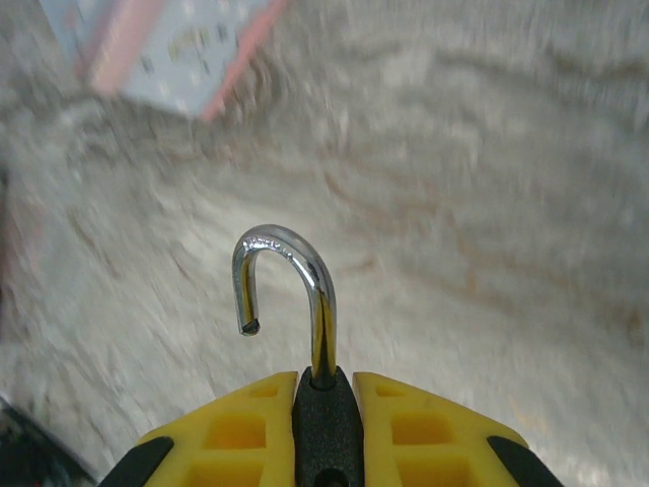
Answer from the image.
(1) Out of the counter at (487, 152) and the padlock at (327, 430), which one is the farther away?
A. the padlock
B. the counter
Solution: B
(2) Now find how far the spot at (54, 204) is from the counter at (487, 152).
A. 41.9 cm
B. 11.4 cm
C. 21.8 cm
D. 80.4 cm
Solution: A
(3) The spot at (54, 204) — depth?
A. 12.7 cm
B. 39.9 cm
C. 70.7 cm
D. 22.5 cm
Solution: B
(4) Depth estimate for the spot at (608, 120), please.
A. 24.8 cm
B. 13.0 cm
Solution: B
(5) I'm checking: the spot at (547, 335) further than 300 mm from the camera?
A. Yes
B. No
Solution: B
